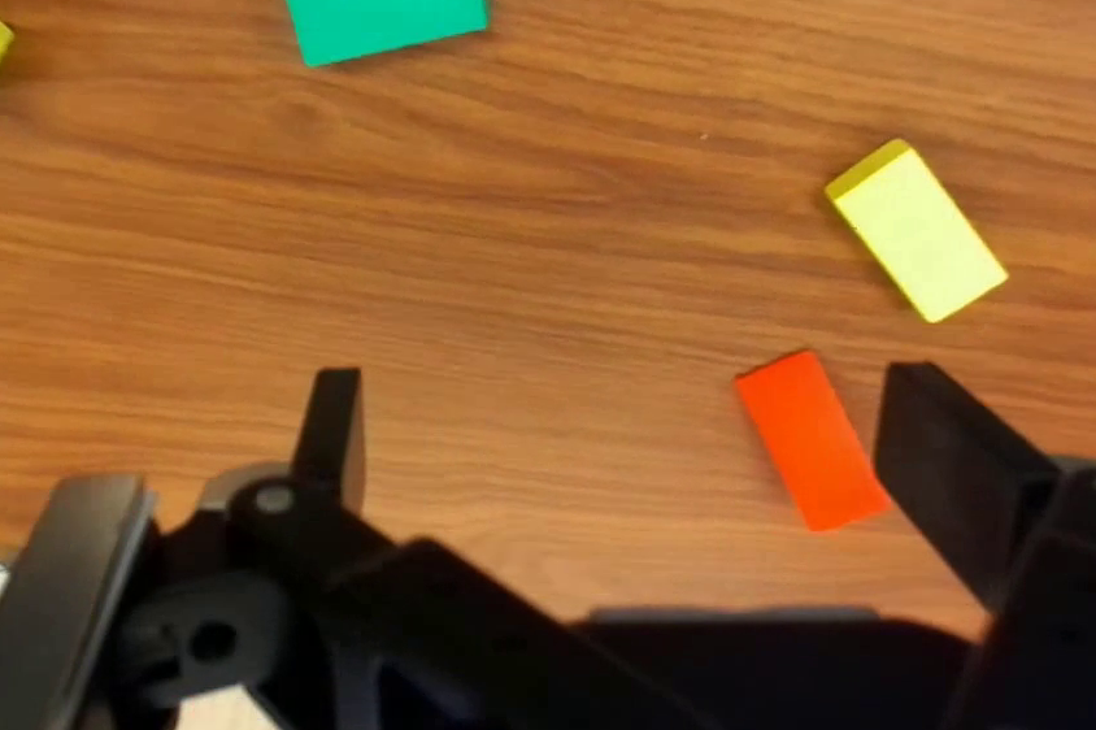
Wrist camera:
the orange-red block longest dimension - 7.2 cm
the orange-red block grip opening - 3.3 cm
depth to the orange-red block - 36.4 cm
